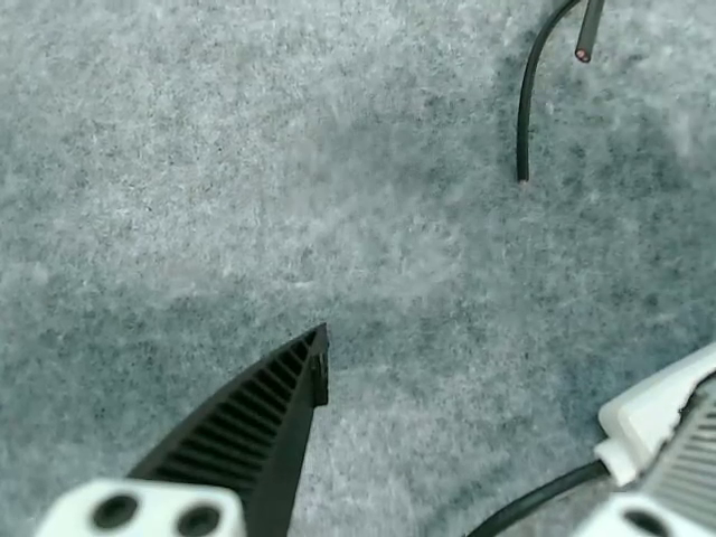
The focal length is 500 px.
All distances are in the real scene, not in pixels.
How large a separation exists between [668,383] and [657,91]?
3.79 inches

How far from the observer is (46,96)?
183 millimetres

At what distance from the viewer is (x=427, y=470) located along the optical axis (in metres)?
0.158

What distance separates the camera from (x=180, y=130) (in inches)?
7.00

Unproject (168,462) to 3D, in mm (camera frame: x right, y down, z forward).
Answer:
(-31, 31, 82)

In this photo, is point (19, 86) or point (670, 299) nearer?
point (670, 299)

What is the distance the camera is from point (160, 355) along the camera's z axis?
167mm

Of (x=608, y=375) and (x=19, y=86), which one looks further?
(x=19, y=86)

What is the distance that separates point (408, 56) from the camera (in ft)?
0.580

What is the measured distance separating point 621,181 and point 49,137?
19.7 centimetres

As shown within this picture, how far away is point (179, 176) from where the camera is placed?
175mm

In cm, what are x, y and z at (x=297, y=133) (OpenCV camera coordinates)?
(-2.1, -4.7, 17.5)

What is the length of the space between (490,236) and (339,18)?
0.309 feet

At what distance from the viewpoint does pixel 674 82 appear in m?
0.169

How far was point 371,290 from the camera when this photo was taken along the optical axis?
0.544 feet

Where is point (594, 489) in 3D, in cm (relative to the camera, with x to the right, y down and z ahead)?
(7.2, 6.7, 15.5)

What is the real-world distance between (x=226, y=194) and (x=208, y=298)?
3.6 centimetres

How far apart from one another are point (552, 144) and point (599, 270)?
4.4cm

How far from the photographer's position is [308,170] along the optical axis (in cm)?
17.3

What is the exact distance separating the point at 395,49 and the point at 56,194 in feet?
0.422
